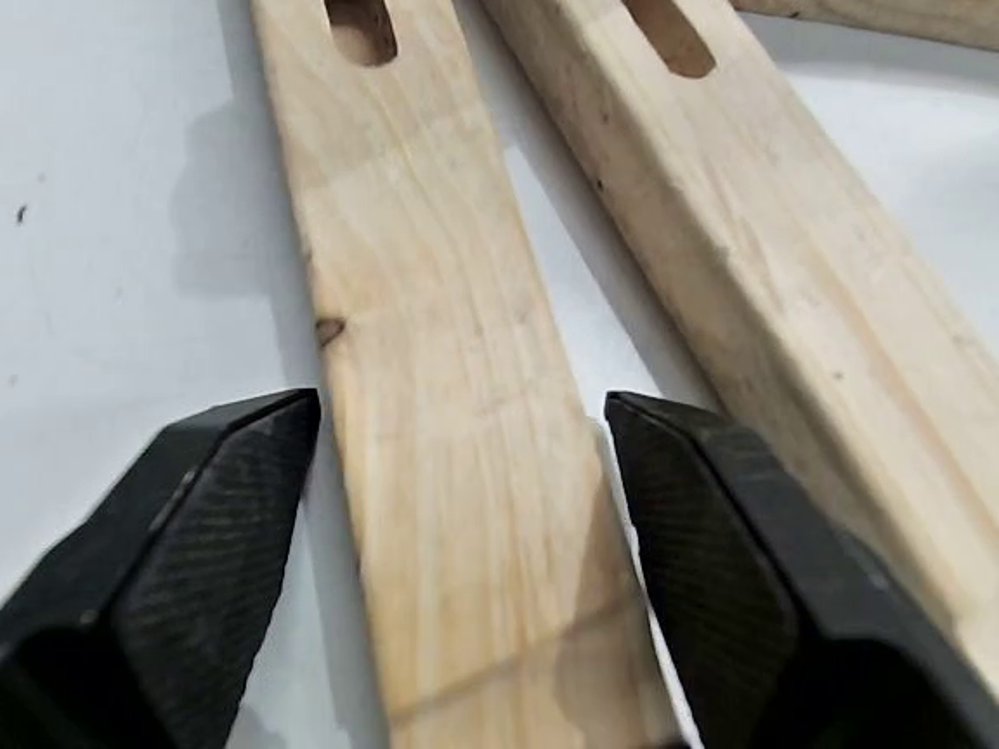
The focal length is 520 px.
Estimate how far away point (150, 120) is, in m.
0.118
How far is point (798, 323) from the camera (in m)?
0.093
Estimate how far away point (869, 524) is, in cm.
8.6
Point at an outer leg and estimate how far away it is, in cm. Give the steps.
Pixel: (425, 352)
Endpoints: (321, 354), (550, 311)
Size in pixels = sqrt((550 - 321)^2 + (354 - 311)^2) = 233 px
True size ≈ 3.9 cm
Depth = focal length * true size / size in pixels = 520 * 3.9 / 233 = 8.7 cm
